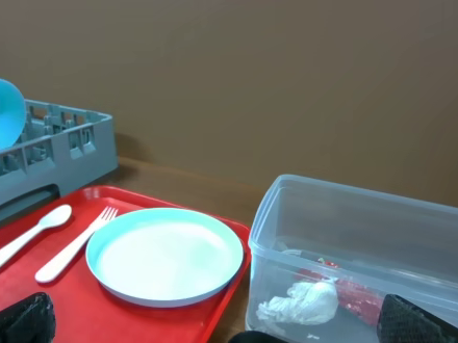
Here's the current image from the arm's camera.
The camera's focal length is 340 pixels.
As far as I can tell, the red serving tray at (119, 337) is 0.302 m from the camera.
Centering the claw on the red serving tray means moving it 0.089 m left and 0.179 m down.
Compared with the fingertips, the plate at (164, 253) sits off to the side by 0.066 m left.
Counting only the direction the gripper points, the plate is ahead of the jaw tips by 0.274 m.
